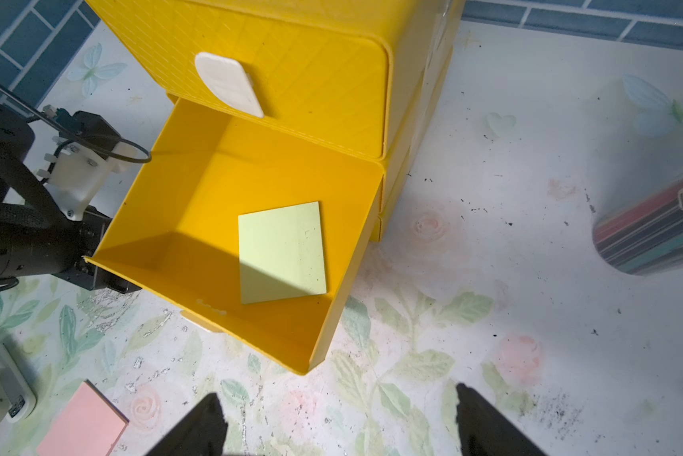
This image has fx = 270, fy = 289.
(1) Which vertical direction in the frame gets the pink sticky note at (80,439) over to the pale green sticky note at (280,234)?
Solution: up
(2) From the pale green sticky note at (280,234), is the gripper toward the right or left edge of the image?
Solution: right
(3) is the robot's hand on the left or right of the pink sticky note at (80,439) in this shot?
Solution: right
